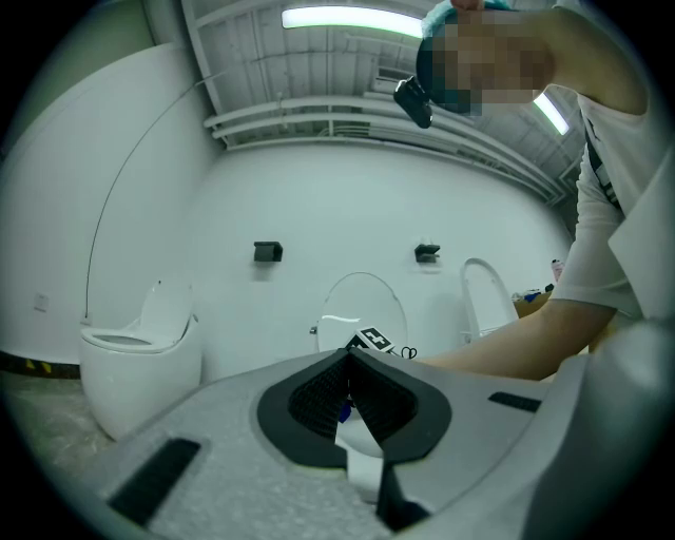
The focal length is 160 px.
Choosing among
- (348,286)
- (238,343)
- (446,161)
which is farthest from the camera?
(446,161)

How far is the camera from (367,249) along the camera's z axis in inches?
43.11

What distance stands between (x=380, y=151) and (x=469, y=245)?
4.523 ft

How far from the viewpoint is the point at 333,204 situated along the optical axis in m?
1.227

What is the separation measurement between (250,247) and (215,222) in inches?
19.75

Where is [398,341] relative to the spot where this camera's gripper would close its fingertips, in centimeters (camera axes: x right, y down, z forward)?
(20.7, 22.7, 46.2)

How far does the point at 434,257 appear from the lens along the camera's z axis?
1.101 metres

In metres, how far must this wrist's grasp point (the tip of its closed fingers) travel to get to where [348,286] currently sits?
0.586

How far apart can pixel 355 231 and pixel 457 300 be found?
2.925 feet

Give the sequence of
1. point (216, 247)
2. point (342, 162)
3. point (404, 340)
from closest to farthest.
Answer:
1. point (404, 340)
2. point (216, 247)
3. point (342, 162)

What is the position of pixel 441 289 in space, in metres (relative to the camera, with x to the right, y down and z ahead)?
(0.695, 0.143, 1.018)

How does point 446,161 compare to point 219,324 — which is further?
point 446,161

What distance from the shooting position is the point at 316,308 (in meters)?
0.941

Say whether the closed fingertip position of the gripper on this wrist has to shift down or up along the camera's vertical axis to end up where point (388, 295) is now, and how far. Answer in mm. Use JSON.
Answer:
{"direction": "down", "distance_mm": 60}

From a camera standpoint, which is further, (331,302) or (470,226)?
(470,226)

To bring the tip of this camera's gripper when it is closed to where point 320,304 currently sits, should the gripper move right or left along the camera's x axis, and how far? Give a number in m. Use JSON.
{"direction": "left", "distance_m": 0.145}

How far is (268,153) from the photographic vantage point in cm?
149.2

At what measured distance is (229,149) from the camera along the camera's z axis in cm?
143.8

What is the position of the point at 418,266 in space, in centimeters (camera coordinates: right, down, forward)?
(53.5, -2.2, 107.0)

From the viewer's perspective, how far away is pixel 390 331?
1.940ft

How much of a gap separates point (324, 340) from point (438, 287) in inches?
34.50

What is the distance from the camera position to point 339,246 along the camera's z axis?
1.094m

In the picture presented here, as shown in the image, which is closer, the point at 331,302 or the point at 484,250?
the point at 331,302

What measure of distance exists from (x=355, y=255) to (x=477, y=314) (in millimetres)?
833

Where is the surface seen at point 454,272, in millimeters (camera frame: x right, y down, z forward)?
(843, 25, 1068)

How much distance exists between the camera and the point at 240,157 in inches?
58.15

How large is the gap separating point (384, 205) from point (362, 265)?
1.920ft
